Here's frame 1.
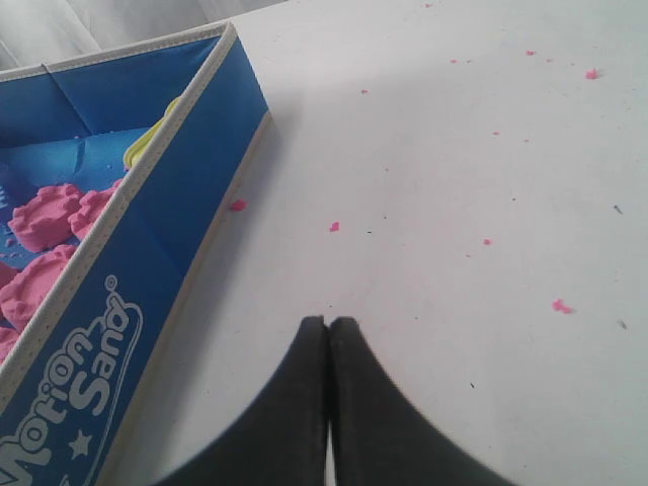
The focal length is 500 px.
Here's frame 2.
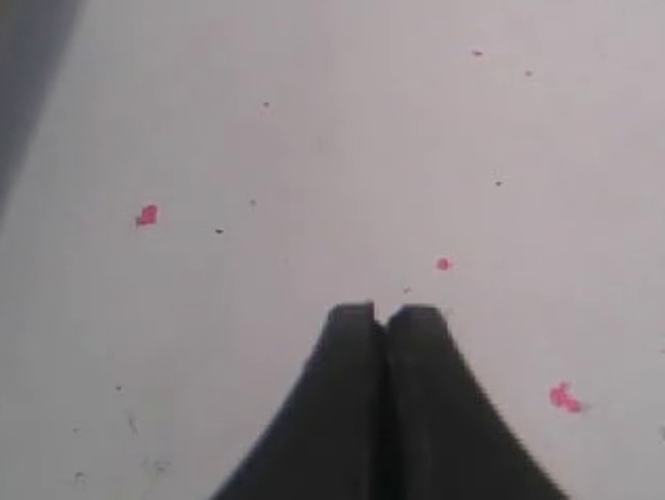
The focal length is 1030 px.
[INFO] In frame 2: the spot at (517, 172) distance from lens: 0.328m
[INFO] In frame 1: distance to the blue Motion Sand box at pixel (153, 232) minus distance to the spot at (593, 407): 0.086m
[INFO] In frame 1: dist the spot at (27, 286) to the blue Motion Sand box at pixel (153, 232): 0.115m
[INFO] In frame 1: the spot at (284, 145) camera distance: 0.411m
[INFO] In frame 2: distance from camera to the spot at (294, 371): 0.286m
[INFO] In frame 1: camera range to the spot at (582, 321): 0.239m
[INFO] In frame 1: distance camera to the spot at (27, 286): 0.341m
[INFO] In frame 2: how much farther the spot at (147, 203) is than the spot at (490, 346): 0.049m
